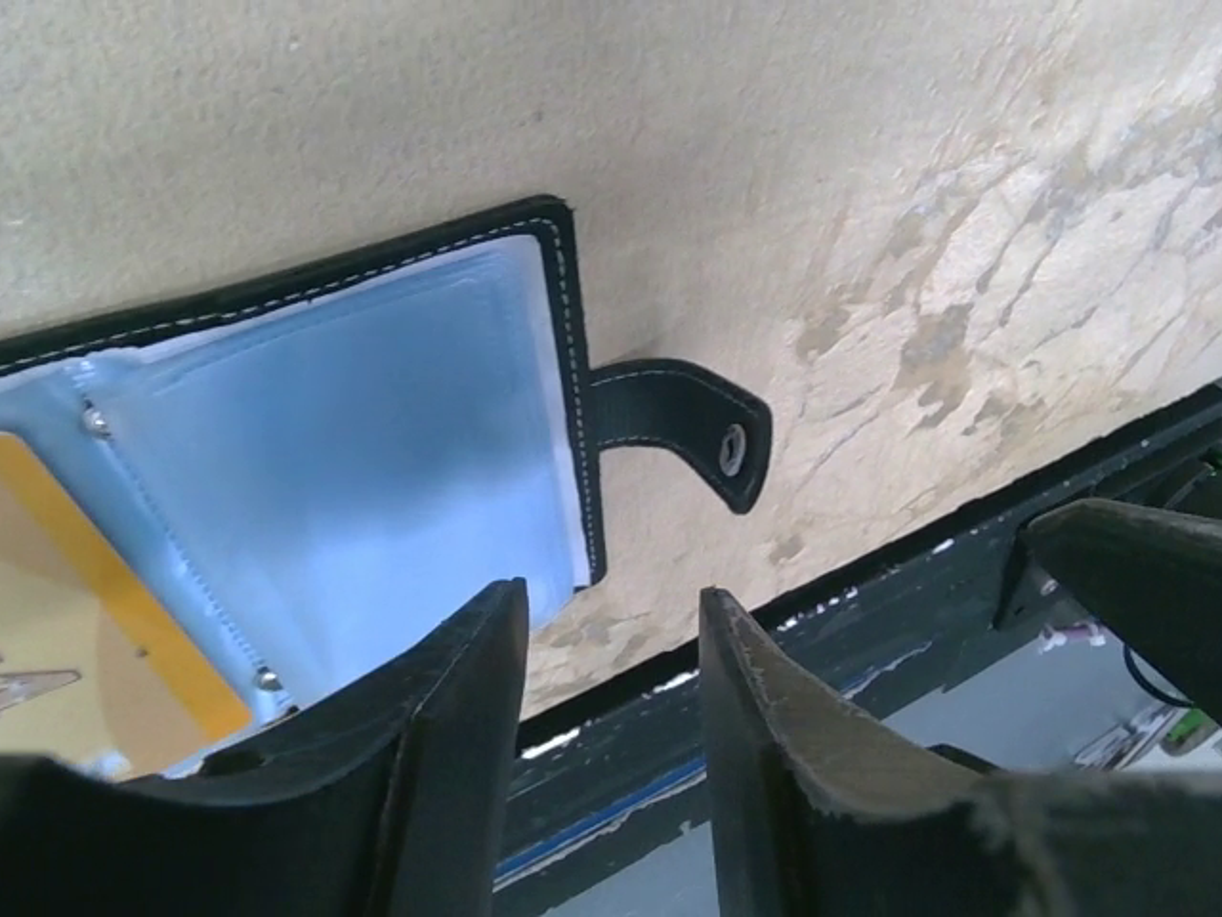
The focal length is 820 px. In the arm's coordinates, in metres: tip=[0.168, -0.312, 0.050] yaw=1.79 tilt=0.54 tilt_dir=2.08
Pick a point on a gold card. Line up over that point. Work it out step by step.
Gold card: at (8, 644)
Where the gripper would land: (533, 491)
Offset right in the picture ≈ -0.092 m
Offset up in the picture ≈ 0.004 m
Picture right, in the arm's axes = (cos(yaw), sin(yaw)) = (cos(1.79), sin(1.79)) = (-0.217, 0.976)
Picture up, in the arm's axes = (-sin(yaw), cos(yaw)) = (-0.976, -0.217)
Move = offset right × picture right + offset up × picture up = -0.092 × (-0.217, 0.976) + 0.004 × (-0.976, -0.217) = (0.016, -0.091) m
New position = tip + move = (0.168, -0.312) + (0.016, -0.091) = (0.184, -0.403) m
Length of the move = √(0.016² + (-0.091)²) = 0.092 m
Lined up before the move (within 0.02 m)? 0.092 ≥ 0.02, so no
